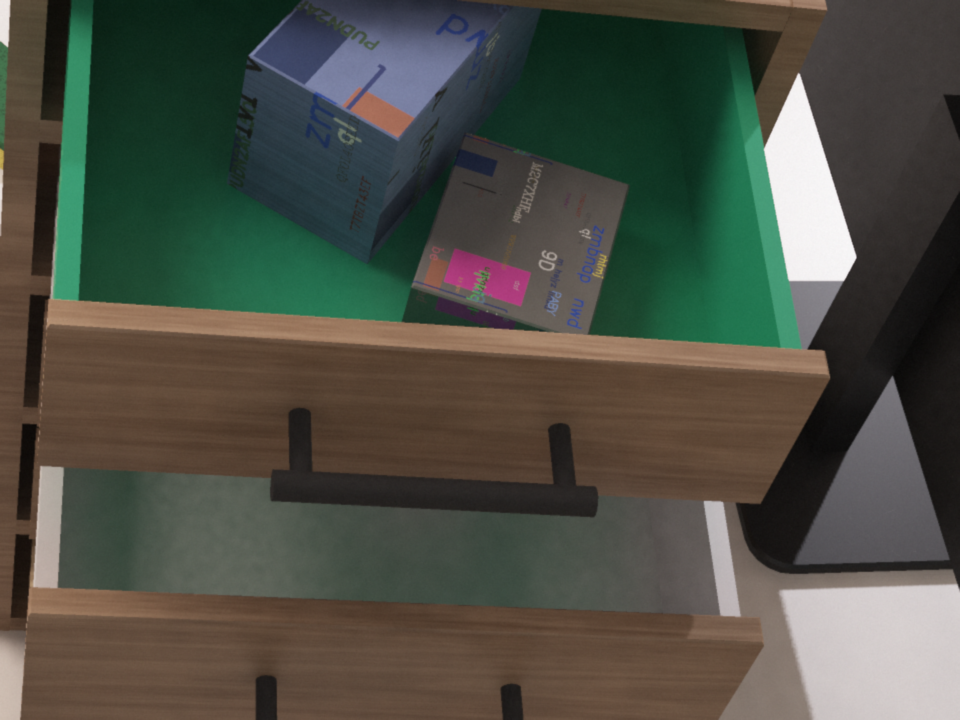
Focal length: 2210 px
Could you estimate how far the box at (517, 243) is from the camera, in cm? Reply in plain English.
The camera is 85 cm from the box at (517, 243).
Could you estimate how far the surface at (304, 401) is from the camera, in cm? Reply in plain English.
The camera is 76 cm from the surface at (304, 401).
Could you estimate how far the surface at (454, 313) is from the camera, in cm? Reply in plain English.
The camera is 84 cm from the surface at (454, 313).
